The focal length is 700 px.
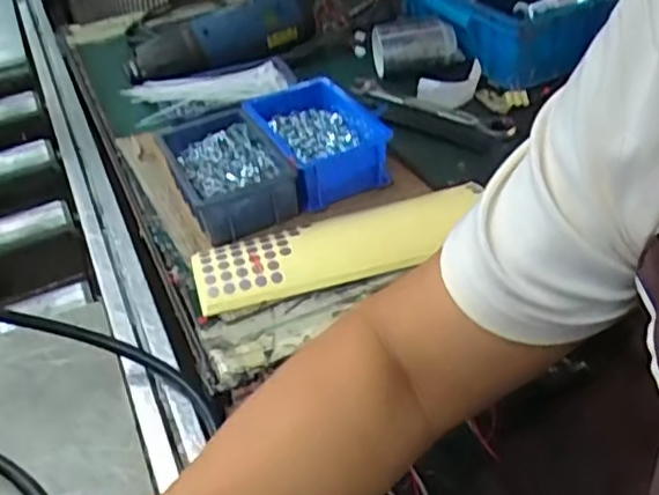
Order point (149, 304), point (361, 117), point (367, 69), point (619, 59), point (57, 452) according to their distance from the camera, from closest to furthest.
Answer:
point (619, 59) < point (57, 452) < point (149, 304) < point (361, 117) < point (367, 69)

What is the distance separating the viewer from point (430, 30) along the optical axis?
86.7cm

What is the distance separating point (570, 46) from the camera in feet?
2.695

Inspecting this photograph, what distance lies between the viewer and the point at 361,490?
13.26 inches

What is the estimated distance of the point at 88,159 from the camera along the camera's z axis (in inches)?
32.80

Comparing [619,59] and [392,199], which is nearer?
[619,59]

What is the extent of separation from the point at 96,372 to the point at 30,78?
708 millimetres

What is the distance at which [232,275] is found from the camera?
1.861 feet

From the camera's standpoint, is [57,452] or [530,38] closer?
[57,452]

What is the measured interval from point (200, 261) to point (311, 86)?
26.2 cm

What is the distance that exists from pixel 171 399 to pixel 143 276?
0.497 ft

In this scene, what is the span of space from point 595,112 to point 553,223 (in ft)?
0.170

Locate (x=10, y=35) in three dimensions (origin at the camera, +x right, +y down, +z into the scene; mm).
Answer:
(-546, -364, 1206)

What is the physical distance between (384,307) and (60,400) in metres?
0.293

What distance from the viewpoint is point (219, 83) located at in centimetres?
75.8

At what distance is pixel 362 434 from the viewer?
33.2 cm

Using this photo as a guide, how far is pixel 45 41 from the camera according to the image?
1076 millimetres

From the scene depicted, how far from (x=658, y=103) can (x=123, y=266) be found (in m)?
0.525

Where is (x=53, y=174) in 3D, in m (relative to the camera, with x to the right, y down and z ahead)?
(-0.358, -0.095, 0.912)

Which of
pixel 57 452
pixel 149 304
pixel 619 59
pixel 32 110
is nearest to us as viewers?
pixel 619 59

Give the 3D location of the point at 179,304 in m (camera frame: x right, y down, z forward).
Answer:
(-0.125, 0.048, 0.585)

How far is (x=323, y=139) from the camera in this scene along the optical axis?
71.1 centimetres

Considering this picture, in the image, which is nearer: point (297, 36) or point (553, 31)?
point (553, 31)
